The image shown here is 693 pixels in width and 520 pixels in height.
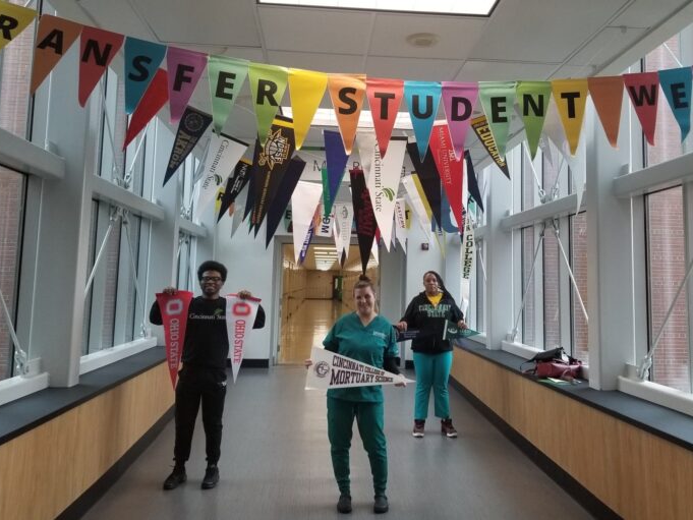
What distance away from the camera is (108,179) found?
4.06m

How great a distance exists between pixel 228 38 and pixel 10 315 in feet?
7.42

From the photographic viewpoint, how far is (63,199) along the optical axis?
3070 millimetres

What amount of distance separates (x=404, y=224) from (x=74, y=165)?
424 centimetres

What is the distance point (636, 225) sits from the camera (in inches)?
132

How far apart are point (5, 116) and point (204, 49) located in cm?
131

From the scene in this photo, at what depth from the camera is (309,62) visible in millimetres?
3460

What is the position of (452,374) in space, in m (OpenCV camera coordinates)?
(1.60, 1.73, 6.96)

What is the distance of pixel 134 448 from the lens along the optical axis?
3748 millimetres

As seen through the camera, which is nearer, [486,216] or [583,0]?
[583,0]

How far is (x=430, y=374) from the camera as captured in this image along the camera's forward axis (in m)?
4.44

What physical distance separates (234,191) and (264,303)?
375 cm

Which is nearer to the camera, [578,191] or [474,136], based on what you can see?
[578,191]

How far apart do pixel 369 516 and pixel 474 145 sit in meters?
3.96

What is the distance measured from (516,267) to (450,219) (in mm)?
1265

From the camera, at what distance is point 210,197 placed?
4338 mm

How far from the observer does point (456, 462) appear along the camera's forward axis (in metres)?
3.77

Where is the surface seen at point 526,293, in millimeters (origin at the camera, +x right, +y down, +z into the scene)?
(2082, 388, 5311)

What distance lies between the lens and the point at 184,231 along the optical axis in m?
6.55

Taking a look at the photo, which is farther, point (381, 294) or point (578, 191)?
point (381, 294)

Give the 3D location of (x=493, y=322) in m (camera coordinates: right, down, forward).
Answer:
(1.86, 0.79, 5.84)

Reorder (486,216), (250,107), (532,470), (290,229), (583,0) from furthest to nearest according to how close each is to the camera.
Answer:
(290,229), (486,216), (250,107), (532,470), (583,0)

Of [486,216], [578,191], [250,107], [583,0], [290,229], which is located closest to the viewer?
[583,0]
